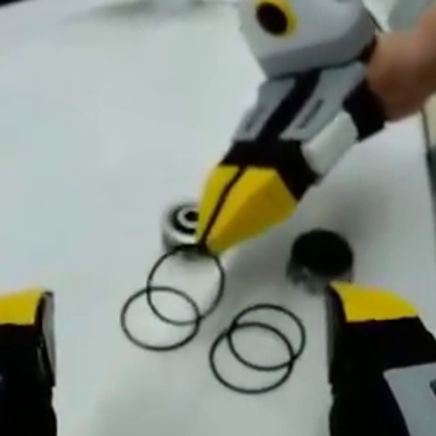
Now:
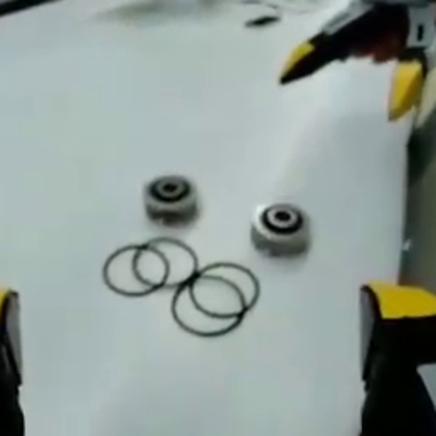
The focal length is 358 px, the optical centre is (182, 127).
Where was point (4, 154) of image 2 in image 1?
out of view
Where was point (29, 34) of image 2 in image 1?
[11, 31]
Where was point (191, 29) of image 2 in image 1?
[184, 31]
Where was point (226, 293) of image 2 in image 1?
[270, 341]
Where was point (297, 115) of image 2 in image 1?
hidden
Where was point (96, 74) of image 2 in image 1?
[88, 77]
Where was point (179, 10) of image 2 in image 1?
[170, 11]
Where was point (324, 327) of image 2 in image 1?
hidden
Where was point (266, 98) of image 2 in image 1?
hidden
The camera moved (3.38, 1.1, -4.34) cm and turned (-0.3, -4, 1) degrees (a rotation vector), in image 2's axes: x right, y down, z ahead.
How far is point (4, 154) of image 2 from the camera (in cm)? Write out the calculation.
In image 1: out of view, so can't triangulate
Depth ~ 35.4 cm
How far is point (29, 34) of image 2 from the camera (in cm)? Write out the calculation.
In image 1: (11, 31)
Lens distortion: too large to triangulate
Depth ~ 83.3 cm
